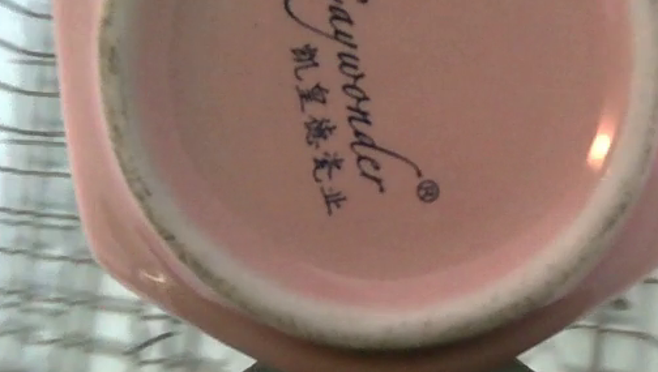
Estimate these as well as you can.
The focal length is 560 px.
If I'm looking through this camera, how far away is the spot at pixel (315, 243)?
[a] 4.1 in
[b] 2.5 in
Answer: [b] 2.5 in
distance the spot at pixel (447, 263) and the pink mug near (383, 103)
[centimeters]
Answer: 1.9 cm
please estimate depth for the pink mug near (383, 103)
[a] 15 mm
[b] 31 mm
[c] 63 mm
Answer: [c] 63 mm
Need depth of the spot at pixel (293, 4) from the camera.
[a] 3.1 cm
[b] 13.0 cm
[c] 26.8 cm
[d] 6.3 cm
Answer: [d] 6.3 cm
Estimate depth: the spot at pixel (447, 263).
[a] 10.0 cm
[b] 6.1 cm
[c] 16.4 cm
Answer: [b] 6.1 cm
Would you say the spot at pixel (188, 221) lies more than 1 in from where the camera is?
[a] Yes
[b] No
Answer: [a] Yes
